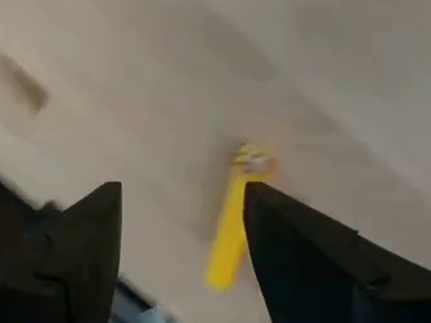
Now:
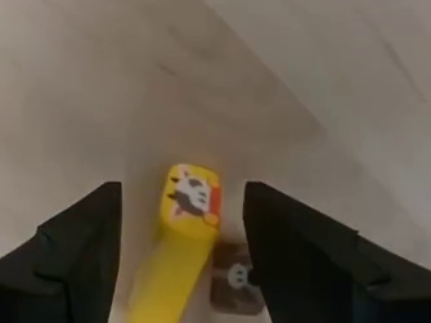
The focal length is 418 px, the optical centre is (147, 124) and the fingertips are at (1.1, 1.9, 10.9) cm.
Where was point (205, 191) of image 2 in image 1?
[263, 160]
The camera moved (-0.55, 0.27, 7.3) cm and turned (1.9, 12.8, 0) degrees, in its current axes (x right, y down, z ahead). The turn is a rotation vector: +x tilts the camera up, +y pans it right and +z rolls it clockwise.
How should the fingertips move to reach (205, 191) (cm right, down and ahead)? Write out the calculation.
Same point in image 1: (263, 160)
Lens distortion: small
With the camera's turn undone = (263, 160) rotated by (-1.9, -12.8, 0) degrees = (167, 173)
Shift in x = 167 - 205 = -38 px
Pixels from centre = 167 - 147 = 20 px
Depth = (focal length * move right - pixels from centre * move ahead) / shift = (418 * (-0.55) - 20 * 7.3) / (-38) = (-229.9 - 146) / (-38) = -375.9 / (-38) = 9.9 cm
Right of the camera = (x - centre x) * depth / focal length = (205 - 147) * 9.9 / 418 = 1.4 cm
Down from the camera = (y - centre y) * depth / focal length = (191 - 124) * 9.9 / 418 = 1.6 cm
From the fingertips = (right, down, depth) - fingertips = (1.4, 1.6, 9.9) - (1.1, 1.9, 10.9) = (0.3, -0.3, -1.0) cm
Would the fingertips close on that exact spot? yes
